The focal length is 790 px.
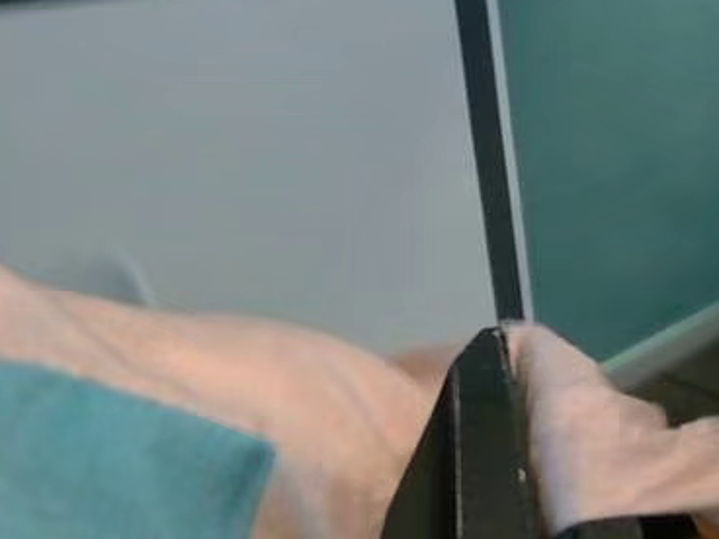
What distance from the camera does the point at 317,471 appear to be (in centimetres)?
9.1

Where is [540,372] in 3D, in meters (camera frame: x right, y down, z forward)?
(0.022, 0.012, 0.094)

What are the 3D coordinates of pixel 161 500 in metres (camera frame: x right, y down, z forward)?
(-0.021, 0.025, 0.089)

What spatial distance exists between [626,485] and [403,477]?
2.4 centimetres

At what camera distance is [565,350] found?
0.319 ft

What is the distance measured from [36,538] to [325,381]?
0.122ft

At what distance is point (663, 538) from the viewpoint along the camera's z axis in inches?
2.79

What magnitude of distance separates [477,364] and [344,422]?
0.02 metres

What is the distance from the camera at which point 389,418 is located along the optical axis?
0.329ft

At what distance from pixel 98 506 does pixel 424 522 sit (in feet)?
0.12

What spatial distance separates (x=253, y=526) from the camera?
8.6 centimetres

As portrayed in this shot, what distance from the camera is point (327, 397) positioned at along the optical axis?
0.335 feet

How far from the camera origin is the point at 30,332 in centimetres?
10.7

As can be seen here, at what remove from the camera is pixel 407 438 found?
0.10 metres

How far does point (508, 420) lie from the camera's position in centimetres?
8.3

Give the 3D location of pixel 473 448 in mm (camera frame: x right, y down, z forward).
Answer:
(12, 18, 80)
